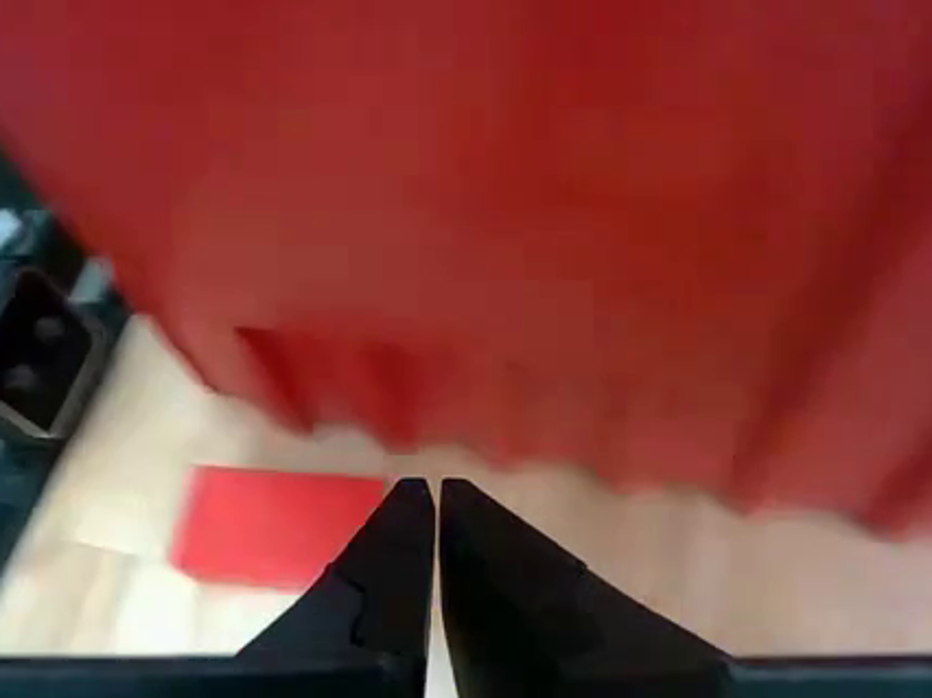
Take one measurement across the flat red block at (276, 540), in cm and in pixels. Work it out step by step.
Real span: about 3.2 cm
Edge pixels: (273, 587), (282, 474)
Span in pixels = sqrt((282 - 273)^2 + (587 - 474)^2) = 113 px
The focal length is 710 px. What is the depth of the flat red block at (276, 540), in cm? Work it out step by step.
Distance = focal length * real span / span in pixels = 710 * 3.2 / 113 = 20.1 cm
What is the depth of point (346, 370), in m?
0.183
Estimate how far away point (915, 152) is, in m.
0.085
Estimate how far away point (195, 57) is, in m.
0.105
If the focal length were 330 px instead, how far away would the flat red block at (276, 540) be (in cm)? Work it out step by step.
Distance = focal length * real span / span in pixels = 330 * 3.2 / 113 = 9.3 cm
